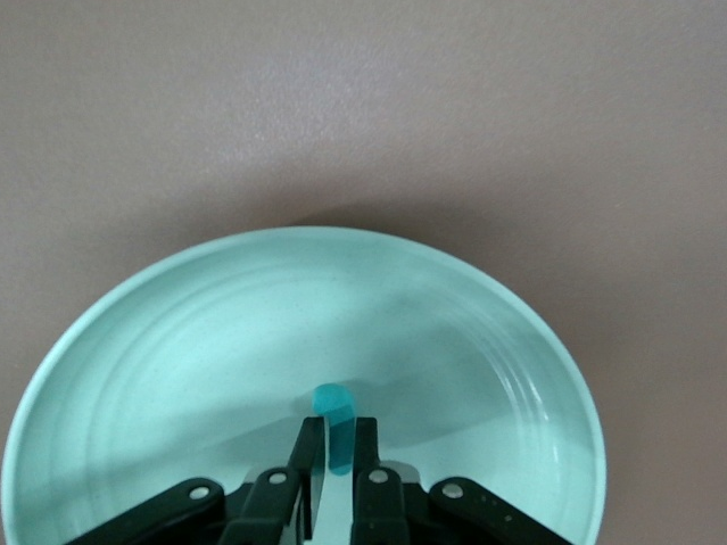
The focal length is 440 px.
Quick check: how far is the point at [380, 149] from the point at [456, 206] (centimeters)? 3.3 centimetres.
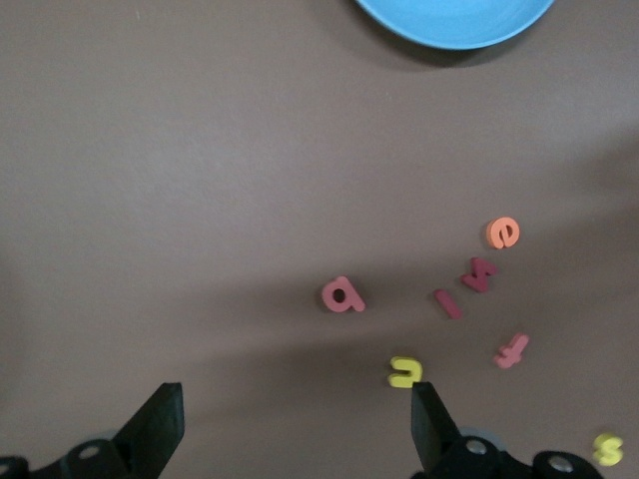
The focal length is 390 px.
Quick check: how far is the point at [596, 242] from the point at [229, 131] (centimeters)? 32.3 centimetres.
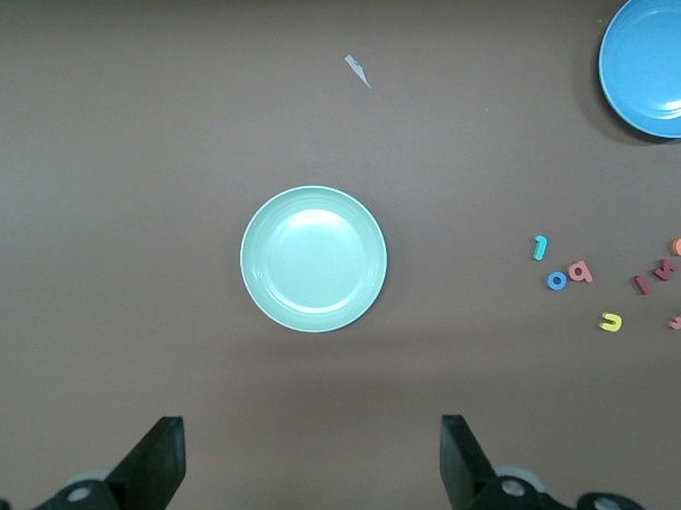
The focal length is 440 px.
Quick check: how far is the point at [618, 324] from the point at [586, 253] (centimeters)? 10.6 centimetres.
